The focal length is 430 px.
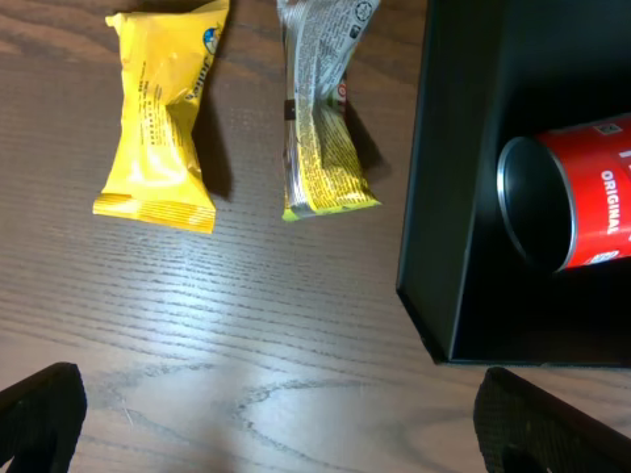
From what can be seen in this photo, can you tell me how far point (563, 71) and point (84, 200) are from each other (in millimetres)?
275

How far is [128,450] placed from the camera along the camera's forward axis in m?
0.294

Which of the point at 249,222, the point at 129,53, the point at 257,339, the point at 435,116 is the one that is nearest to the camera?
the point at 129,53

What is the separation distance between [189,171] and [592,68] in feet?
0.709

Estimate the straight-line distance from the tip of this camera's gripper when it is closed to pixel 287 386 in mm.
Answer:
201

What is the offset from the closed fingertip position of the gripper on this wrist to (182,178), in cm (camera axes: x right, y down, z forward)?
(-5.7, -6.3, 11.4)

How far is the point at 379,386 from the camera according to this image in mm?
287

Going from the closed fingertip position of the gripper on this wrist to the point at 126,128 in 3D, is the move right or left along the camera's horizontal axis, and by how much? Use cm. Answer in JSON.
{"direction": "left", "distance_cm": 8.1}

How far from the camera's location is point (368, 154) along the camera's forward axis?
0.244 m

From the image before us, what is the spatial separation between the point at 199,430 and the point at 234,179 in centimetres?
17.9

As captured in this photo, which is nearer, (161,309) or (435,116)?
(435,116)

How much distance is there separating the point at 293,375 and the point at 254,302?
2.27 inches

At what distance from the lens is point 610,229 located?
7.36 inches

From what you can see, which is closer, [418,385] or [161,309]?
[161,309]

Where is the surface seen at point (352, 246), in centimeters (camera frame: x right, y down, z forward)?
(2.2, 0.6, 25.9)

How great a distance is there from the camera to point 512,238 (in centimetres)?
24.7

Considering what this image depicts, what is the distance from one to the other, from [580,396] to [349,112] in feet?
0.785

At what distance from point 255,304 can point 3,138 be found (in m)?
0.178

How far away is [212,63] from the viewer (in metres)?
0.226

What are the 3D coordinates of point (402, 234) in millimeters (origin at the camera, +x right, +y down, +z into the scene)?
(51, -1, 258)

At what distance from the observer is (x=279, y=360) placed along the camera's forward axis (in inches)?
10.96

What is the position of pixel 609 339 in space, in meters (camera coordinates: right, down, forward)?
(0.145, 0.051, 0.223)

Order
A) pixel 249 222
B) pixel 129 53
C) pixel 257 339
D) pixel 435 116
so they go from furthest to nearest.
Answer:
pixel 257 339, pixel 249 222, pixel 435 116, pixel 129 53

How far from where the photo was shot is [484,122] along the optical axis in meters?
0.171

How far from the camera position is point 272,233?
25.4 cm

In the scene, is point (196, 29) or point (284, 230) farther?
point (284, 230)

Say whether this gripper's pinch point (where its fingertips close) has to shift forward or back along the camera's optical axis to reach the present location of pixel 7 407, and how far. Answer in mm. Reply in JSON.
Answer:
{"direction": "back", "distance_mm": 29}
